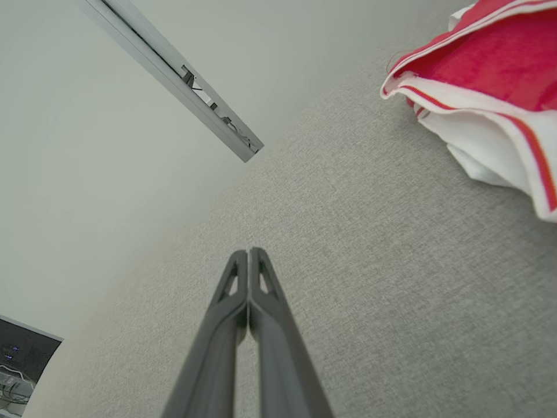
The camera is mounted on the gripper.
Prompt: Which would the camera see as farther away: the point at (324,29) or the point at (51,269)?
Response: Ranking the point at (324,29) and the point at (51,269) by depth, the farther comes out as the point at (51,269).

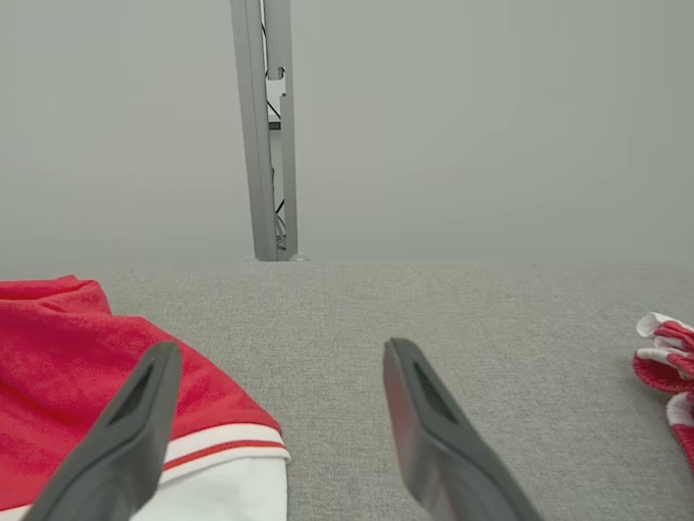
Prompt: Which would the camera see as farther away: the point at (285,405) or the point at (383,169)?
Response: Ranking the point at (285,405) and the point at (383,169) by depth, the farther comes out as the point at (383,169).

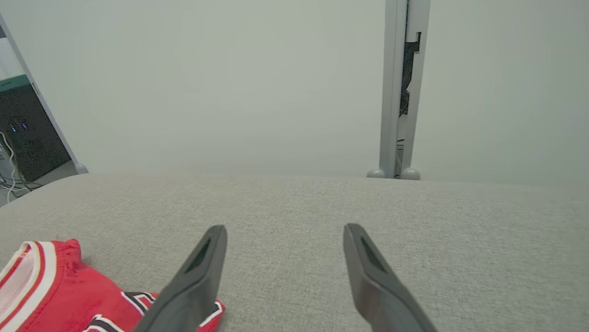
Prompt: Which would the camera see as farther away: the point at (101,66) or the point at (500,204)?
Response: Ranking the point at (101,66) and the point at (500,204) by depth, the farther comes out as the point at (101,66).

